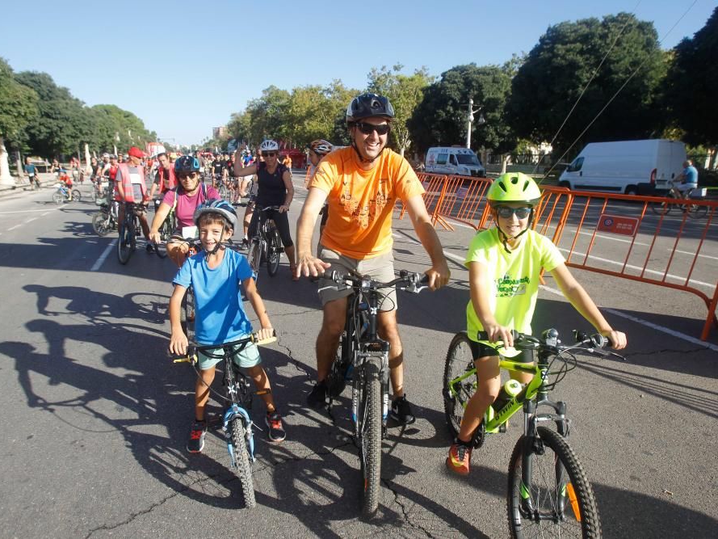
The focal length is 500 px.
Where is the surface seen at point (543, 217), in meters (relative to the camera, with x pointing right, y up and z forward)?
(6.03, 1.69, 16.28)

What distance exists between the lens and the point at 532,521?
7.77ft

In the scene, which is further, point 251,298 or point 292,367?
point 292,367

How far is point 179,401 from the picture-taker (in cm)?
393

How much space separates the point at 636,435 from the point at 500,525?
4.85 feet

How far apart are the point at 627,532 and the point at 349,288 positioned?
1977mm

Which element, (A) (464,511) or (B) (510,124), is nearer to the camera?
(A) (464,511)

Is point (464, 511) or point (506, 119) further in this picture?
point (506, 119)

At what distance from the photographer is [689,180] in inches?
715

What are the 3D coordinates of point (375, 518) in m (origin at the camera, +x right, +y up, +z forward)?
(0.09, -1.34, 2.69)

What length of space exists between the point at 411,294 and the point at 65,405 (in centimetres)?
432

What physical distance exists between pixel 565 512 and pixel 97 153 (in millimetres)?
86696

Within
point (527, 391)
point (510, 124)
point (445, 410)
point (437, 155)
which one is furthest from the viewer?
point (510, 124)

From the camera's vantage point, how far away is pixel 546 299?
661 cm

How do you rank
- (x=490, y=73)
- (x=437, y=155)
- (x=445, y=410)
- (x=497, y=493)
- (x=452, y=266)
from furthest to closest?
(x=490, y=73)
(x=437, y=155)
(x=452, y=266)
(x=445, y=410)
(x=497, y=493)

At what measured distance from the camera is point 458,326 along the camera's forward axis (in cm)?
566

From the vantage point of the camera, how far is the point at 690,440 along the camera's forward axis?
3438 millimetres

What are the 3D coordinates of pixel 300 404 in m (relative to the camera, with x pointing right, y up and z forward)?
(-0.46, -1.05, 3.89)

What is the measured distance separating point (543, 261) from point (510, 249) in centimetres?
19

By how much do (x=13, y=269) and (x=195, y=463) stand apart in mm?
7496

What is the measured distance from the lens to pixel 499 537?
2.55m

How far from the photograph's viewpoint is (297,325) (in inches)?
226

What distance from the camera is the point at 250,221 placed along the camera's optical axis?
25.3 feet
